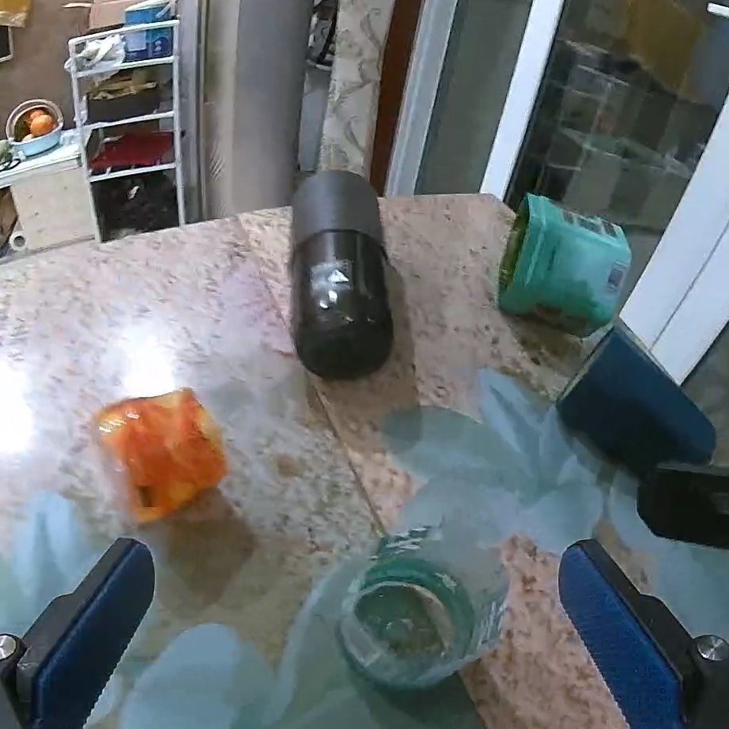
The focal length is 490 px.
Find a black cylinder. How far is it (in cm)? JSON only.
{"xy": [338, 282], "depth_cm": 29.8}
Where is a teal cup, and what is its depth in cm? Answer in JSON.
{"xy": [564, 266], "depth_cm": 35.0}
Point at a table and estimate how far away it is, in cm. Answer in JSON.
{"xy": [43, 322], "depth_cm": 33.5}
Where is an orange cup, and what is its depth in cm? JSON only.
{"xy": [164, 455], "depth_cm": 22.1}
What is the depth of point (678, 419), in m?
0.288
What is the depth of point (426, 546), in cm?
22.7
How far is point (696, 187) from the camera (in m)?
0.578
